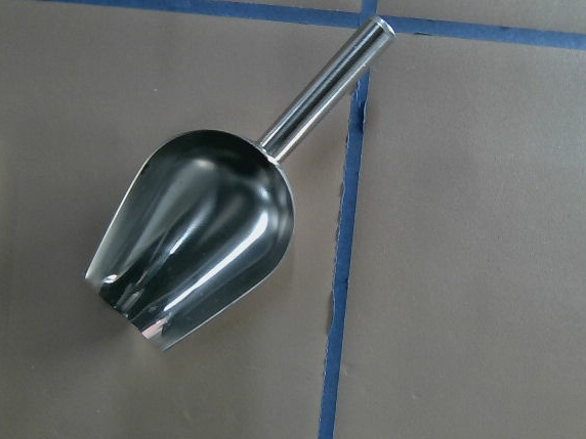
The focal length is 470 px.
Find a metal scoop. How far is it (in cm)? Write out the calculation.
Location: (200, 230)
Edges: (115, 310), (393, 32)
Apparent size = sqrt((393 - 115)^2 + (310 - 32)^2) = 393 px
Actual size ≈ 23.5 cm
Depth = focal length * actual size / apparent size = 470 * 23.5 / 393 = 28.1 cm
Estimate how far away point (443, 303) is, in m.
0.313
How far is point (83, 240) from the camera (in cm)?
31.3
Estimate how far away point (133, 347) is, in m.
0.316
